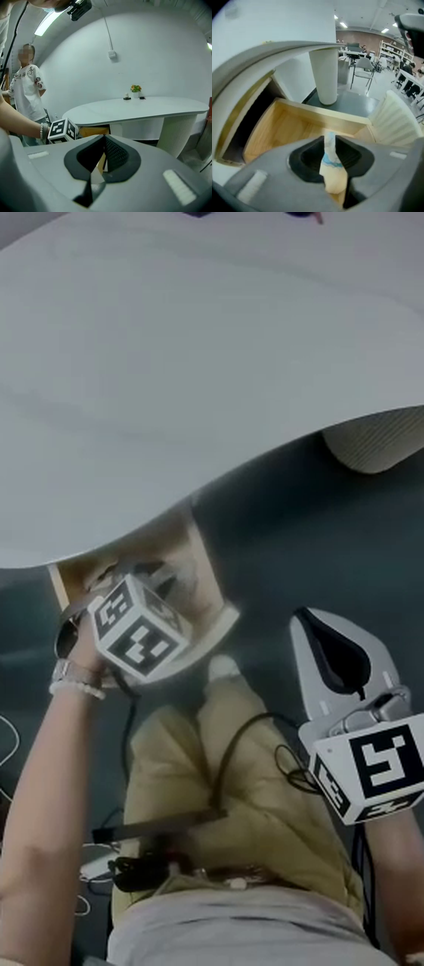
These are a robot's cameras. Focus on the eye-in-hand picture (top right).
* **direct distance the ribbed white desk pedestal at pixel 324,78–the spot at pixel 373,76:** 260.3 cm
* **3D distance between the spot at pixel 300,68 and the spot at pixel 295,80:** 16.0 cm
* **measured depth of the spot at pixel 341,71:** 140.1 cm
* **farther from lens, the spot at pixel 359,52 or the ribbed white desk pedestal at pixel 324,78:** The spot at pixel 359,52
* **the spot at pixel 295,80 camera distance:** 70.8 cm
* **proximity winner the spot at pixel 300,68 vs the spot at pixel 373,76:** The spot at pixel 300,68
